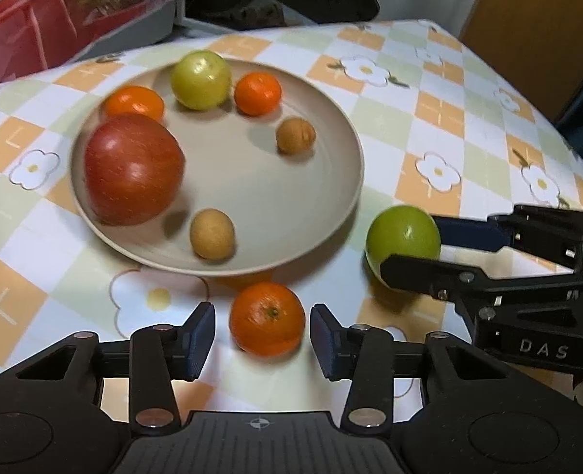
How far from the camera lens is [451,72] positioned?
0.39 metres

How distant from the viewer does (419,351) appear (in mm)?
98

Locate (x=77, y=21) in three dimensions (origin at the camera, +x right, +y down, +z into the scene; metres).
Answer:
(-0.530, -0.545, 0.673)

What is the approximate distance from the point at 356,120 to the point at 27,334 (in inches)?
11.66

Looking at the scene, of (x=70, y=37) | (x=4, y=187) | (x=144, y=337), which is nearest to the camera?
(x=144, y=337)

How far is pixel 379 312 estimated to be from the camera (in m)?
0.21

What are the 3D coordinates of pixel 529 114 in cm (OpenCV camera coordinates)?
(31.9, -15.7, 38.2)

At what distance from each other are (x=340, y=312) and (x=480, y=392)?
0.470 ft

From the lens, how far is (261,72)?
26.4 centimetres

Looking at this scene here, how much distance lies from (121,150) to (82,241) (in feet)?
0.24

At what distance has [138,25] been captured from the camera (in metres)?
0.91

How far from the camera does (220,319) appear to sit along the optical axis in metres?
0.19

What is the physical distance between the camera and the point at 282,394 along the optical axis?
17.8 cm

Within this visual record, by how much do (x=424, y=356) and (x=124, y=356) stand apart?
3.36 inches

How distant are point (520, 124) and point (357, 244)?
0.997ft

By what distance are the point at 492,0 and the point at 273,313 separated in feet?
2.66

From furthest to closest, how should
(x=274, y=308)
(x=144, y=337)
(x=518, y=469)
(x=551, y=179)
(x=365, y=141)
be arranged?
(x=551, y=179) > (x=365, y=141) > (x=274, y=308) > (x=144, y=337) > (x=518, y=469)

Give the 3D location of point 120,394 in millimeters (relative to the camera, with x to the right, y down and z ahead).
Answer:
(-87, 82, 159)

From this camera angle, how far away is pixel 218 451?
0.05m

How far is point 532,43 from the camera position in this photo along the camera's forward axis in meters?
0.59

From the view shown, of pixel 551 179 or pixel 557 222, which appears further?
pixel 551 179
